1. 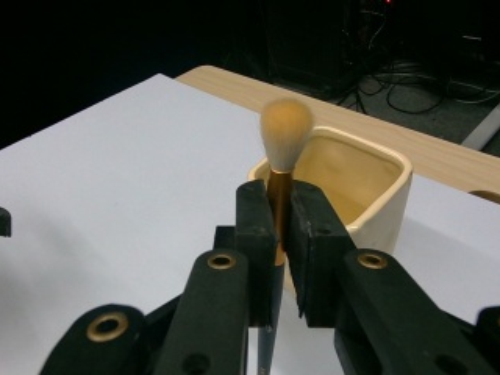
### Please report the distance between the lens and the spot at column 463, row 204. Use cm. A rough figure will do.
Approximately 31 centimeters

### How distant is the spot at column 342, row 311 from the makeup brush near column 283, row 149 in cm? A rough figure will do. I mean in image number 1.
Approximately 4 centimeters

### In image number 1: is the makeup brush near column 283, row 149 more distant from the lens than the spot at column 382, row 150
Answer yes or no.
No

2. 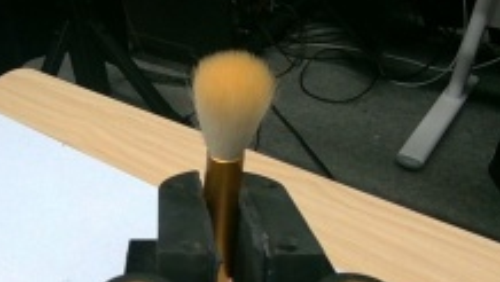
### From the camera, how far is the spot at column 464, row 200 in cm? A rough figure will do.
Approximately 129 centimeters

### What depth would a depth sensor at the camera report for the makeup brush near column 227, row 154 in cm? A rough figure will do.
Approximately 9 centimeters

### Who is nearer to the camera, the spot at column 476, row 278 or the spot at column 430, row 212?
The spot at column 476, row 278

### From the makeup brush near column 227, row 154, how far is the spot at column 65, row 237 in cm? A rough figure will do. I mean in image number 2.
Approximately 31 centimeters

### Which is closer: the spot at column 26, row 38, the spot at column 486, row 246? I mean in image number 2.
The spot at column 486, row 246

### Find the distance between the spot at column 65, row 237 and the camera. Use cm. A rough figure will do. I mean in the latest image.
Approximately 36 centimeters

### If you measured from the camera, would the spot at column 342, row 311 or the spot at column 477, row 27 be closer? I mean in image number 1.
The spot at column 342, row 311

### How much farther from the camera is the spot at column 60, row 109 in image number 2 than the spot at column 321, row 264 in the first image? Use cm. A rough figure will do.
46 centimeters

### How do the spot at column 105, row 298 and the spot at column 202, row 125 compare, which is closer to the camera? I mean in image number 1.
The spot at column 105, row 298

